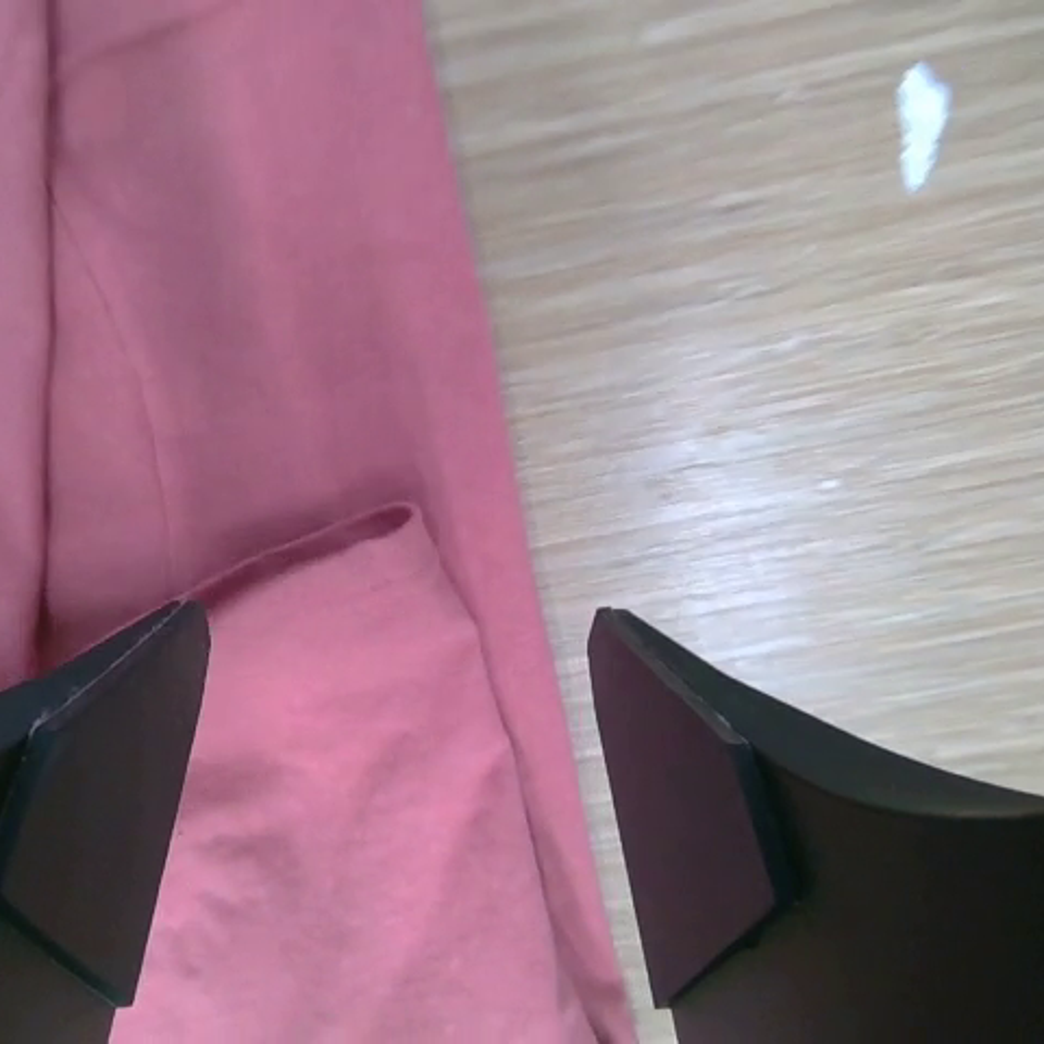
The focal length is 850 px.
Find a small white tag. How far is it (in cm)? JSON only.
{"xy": [923, 96], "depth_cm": 21.8}
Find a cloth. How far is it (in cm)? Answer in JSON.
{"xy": [96, 314], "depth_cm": 23.7}
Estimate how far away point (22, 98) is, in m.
0.225
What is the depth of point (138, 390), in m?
0.241
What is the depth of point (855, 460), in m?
0.240
